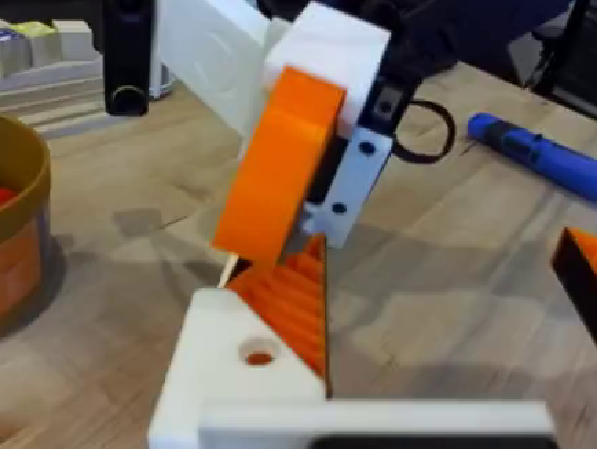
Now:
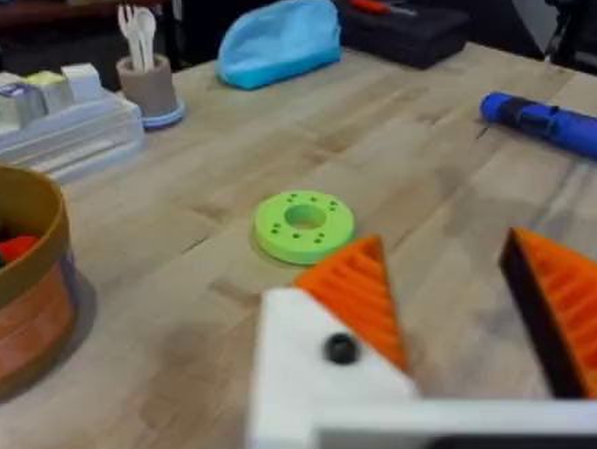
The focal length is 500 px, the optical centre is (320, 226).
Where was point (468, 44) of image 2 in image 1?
[459, 63]
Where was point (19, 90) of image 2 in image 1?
[7, 36]
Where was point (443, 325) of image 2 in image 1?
[416, 332]
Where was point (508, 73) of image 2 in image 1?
[495, 96]
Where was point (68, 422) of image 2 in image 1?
[24, 387]
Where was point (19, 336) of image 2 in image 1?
out of view
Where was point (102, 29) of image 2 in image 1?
out of view
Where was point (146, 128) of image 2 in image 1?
hidden
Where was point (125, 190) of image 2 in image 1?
[106, 157]
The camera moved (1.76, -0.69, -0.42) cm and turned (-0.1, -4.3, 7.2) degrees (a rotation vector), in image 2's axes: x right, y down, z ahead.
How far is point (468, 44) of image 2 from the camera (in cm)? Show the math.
Same point in image 1: (459, 63)
Lens distortion: small
With the camera's turn undone = (459, 63) rotated by (0.1, 4.3, -7.2) degrees = (478, 39)
Disparity in x = 478 - 468 = 10 px
Pixels from centre = 478 - 320 = 158 px
Depth = (focal length · move right - pixels from centre · move ahead) / disparity = (500 · 1.76 - 158 · (-0.42)) / 10 = (880 - (-66.36)) / 10 = 946.36 / 10 = 94.6 cm
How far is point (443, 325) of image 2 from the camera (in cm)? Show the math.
Same point in image 1: (416, 332)
Lens distortion: small
With the camera's turn undone = (416, 332) rotated by (0.1, 4.3, -7.2) degrees = (468, 318)
Disparity in x = 468 - 443 = 25 px
Pixels from centre = 468 - 320 = 148 px
Depth = (focal length · move right - pixels from centre · move ahead) / disparity = (500 · 1.76 - 148 · (-0.42)) / 25 = (880 - (-62.16)) / 25 = 942.16 / 25 = 37.7 cm
